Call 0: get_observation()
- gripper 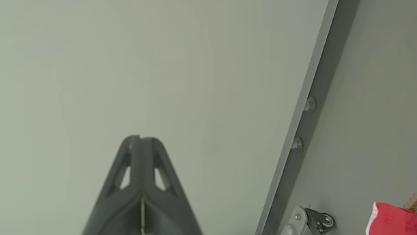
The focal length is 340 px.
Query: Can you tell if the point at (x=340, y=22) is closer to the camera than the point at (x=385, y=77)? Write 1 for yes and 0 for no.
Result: 0
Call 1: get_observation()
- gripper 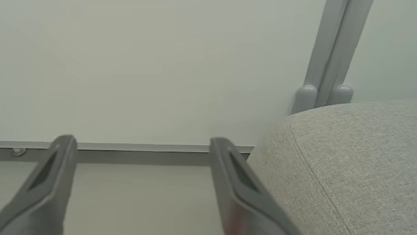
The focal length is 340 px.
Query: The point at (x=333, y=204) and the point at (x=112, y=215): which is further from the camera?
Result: The point at (x=112, y=215)
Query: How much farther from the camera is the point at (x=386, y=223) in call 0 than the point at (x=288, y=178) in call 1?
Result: 6.7 centimeters
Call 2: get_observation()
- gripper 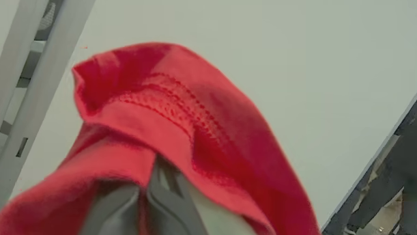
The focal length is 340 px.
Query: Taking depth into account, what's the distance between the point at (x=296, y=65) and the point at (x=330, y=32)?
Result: Approximately 9.9 centimeters
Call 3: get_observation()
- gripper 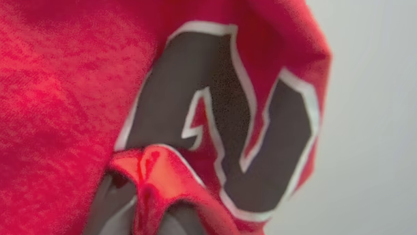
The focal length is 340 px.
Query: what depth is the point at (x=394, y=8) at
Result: Approximately 50.7 centimeters
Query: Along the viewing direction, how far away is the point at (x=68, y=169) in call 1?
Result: Approximately 9.2 centimeters
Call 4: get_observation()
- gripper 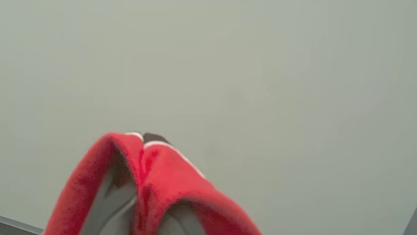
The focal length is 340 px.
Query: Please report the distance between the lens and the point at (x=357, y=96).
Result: Approximately 57.8 centimeters
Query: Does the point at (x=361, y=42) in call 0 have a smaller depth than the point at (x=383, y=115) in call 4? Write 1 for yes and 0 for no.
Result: 0
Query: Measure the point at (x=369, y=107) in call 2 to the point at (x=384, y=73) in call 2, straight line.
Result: Approximately 9.5 centimeters
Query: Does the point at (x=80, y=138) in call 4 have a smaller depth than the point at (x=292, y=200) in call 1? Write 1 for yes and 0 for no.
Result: 0
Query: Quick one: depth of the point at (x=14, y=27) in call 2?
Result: Approximately 39.9 centimeters
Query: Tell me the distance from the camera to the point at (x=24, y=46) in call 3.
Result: Approximately 8.7 centimeters
